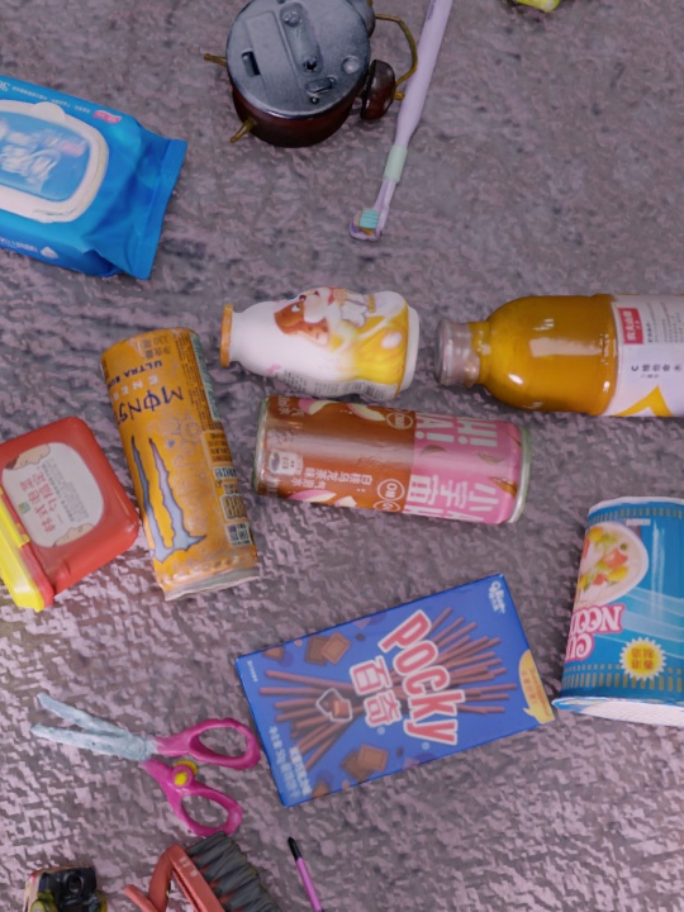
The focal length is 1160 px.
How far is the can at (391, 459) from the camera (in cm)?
64.5
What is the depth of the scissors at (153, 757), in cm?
64.5
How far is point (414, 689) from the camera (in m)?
0.63
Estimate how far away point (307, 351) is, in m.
0.62
